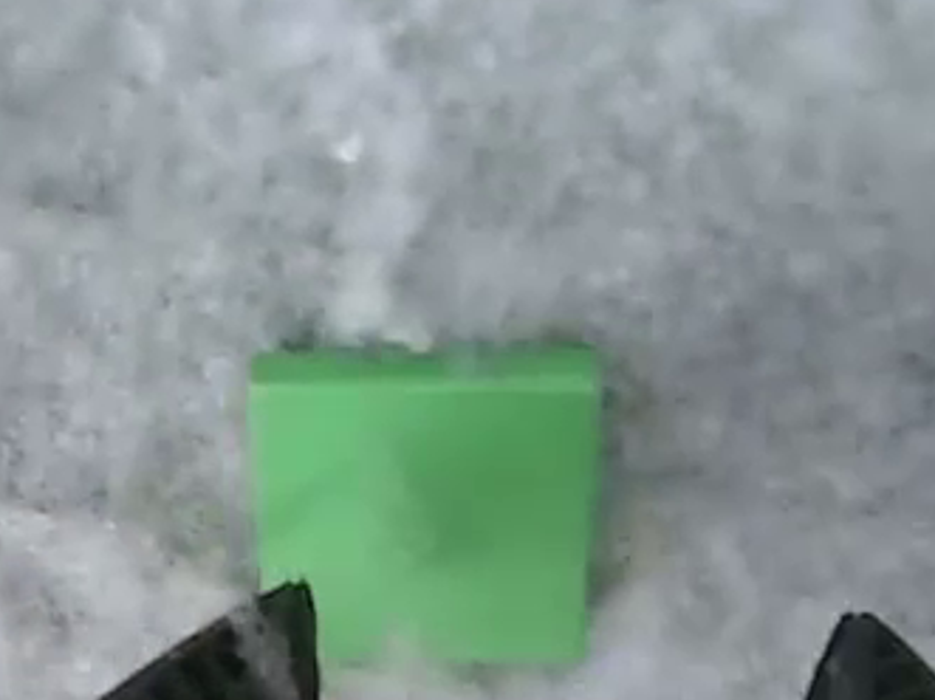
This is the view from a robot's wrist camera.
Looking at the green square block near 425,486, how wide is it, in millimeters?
Maybe 36 millimeters.
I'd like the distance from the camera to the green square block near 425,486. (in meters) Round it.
The camera is 0.13 meters from the green square block near 425,486.
